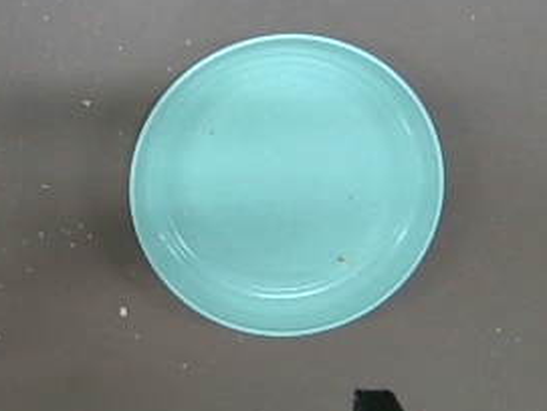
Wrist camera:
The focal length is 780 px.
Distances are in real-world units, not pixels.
How far is the spot at [19, 168] to the spot at [289, 272]?
19.3 cm
Report the depth value at the spot at [517, 363].
58.5 cm
Guess how far the spot at [422, 262] is from the lens.
55.3 cm
From this vantage point, how far off is the spot at [19, 168]?
49.9 cm
Quick one: depth of the spot at [289, 272]?
53.8 cm
What is the true 3D distance from the spot at [364, 260] to the spot at [37, 359]?
23.4 cm
Tell me the distance from the camera to the spot at [37, 359].
54.1 cm
What's the as-the-crow-flies distance from the spot at [332, 250] to the spot at [517, 363]?
16.0 cm
